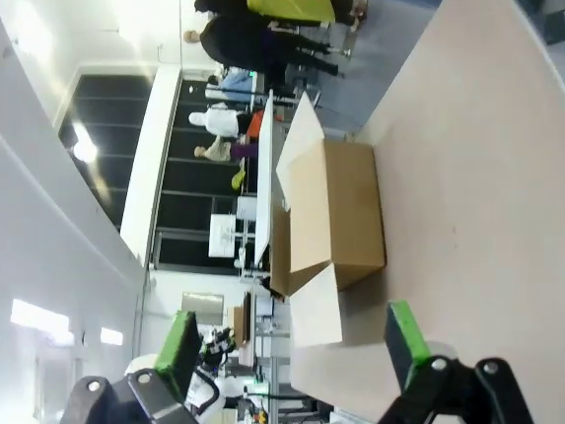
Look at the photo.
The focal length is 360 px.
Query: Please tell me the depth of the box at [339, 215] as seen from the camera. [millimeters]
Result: That's 605 mm.
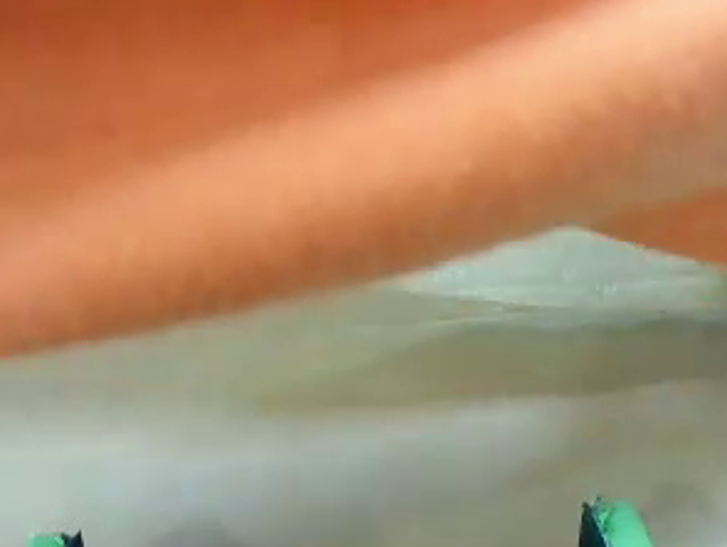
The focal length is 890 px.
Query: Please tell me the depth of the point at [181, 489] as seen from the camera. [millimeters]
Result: That's 269 mm.
